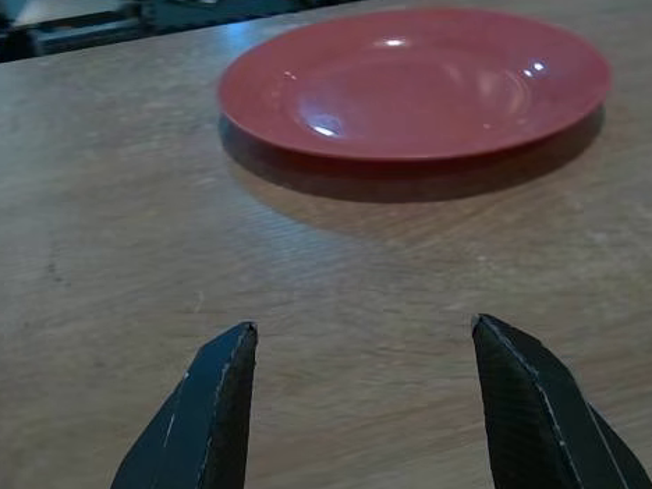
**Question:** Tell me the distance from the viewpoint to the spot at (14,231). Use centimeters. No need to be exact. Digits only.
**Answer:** 26

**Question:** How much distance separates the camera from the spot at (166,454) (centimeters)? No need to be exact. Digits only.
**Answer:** 7

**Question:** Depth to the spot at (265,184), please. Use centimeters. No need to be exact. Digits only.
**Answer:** 27

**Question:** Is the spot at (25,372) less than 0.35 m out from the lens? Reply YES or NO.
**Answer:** YES

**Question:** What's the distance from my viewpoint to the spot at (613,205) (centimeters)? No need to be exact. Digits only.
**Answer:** 24

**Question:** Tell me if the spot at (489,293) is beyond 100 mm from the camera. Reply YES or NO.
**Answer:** YES

